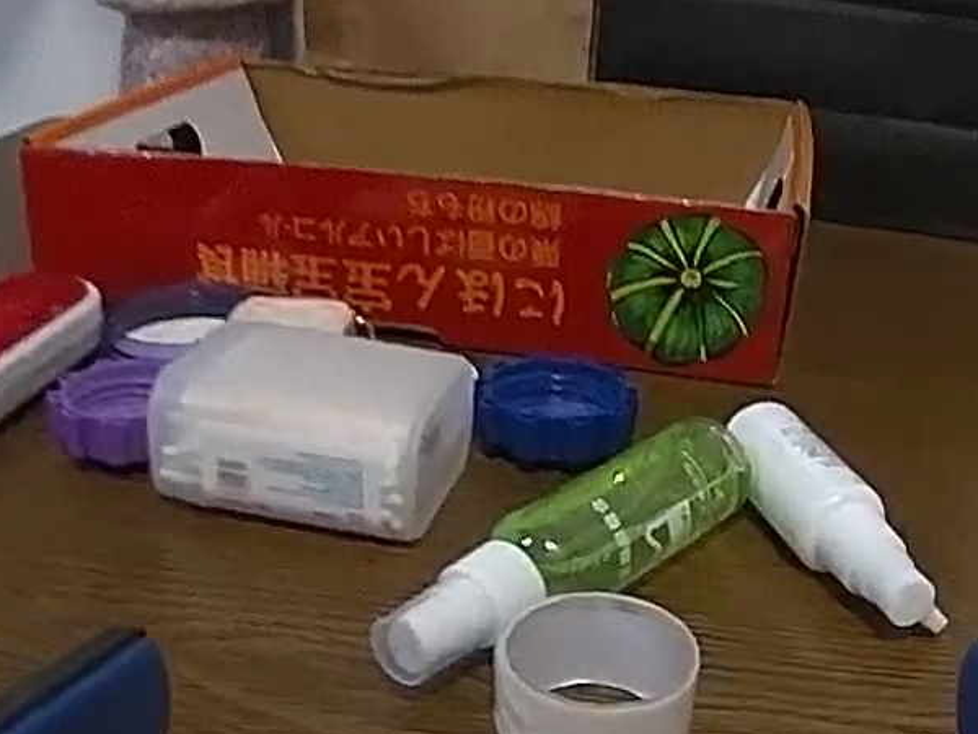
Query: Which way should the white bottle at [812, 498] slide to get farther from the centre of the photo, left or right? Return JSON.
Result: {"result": "right"}
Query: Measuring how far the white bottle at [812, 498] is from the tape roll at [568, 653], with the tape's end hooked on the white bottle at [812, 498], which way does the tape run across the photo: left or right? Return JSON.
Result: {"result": "left"}
